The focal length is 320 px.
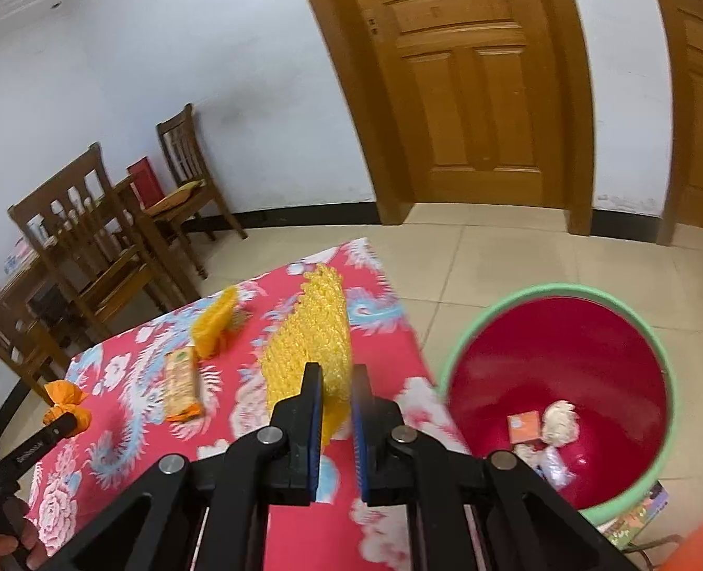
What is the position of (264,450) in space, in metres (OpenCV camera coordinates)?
(-0.020, 0.039, 0.067)

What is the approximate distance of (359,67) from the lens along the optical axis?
1120 millimetres

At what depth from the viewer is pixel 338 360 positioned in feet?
0.40

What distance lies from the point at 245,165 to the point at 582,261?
1749 mm

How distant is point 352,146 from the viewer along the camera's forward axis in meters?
1.37

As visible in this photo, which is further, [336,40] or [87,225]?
[336,40]

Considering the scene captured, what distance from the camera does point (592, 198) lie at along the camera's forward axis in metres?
0.98

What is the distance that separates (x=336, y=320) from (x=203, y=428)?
0.23 m

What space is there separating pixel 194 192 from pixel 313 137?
2.623ft

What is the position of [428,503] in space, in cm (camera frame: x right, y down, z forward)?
(1.6, 4.3, 5.2)

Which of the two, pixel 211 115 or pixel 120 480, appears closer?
pixel 120 480

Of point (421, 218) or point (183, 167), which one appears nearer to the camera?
point (421, 218)

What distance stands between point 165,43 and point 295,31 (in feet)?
3.07

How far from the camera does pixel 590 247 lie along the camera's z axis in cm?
103.1

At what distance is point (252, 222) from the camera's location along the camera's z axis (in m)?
2.00

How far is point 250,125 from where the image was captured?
58.64 inches

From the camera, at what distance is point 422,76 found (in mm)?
1177

